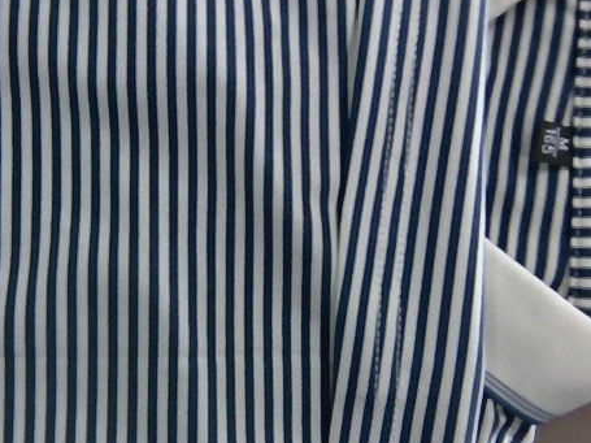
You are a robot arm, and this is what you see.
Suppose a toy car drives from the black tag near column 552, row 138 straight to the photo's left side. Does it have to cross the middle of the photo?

Yes

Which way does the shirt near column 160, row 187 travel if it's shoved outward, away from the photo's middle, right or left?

Left

